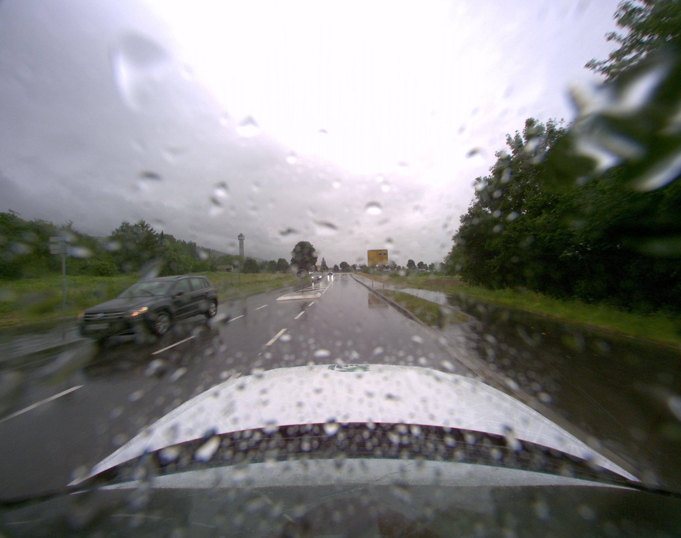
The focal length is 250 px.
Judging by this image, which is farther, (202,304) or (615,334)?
(202,304)

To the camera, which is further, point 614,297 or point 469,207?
point 469,207

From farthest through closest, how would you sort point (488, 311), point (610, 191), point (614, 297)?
point (614, 297), point (610, 191), point (488, 311)

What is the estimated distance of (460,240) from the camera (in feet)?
74.0

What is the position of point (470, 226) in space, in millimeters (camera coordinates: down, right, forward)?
(-3583, 10910, 22271)

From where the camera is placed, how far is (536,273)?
1786 cm

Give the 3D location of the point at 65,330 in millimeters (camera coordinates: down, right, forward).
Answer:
(2714, -12234, 11130)

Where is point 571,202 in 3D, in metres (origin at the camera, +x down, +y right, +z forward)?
(-3.04, 10.80, 12.17)

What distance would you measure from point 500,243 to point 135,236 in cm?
9104

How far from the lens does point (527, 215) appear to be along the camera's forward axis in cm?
1490

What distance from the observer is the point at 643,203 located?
794cm

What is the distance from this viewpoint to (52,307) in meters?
12.1

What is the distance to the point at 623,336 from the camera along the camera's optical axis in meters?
5.83

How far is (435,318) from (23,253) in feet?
215

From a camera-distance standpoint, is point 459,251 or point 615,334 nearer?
point 615,334

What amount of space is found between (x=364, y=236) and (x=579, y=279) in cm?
3255

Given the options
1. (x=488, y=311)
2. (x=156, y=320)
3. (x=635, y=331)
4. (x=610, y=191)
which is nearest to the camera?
(x=635, y=331)

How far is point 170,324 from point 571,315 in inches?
460

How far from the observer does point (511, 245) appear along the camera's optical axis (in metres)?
16.4

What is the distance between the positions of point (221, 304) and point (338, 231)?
36572mm

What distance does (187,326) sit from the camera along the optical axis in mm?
8046

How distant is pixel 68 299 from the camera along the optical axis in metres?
13.5

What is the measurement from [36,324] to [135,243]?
262 feet
